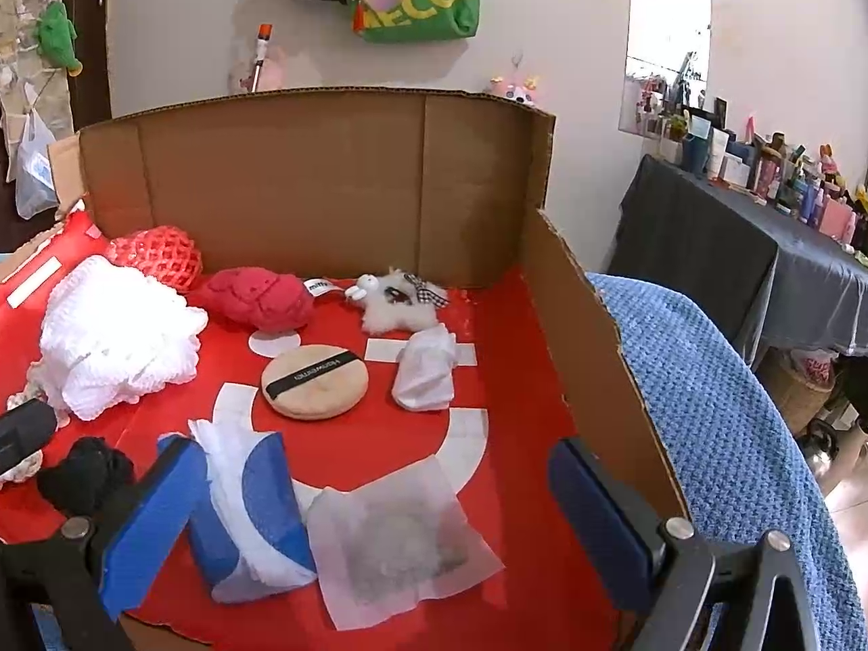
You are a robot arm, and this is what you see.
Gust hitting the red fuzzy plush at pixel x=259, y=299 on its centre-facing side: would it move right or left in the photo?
left
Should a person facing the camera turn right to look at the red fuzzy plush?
yes
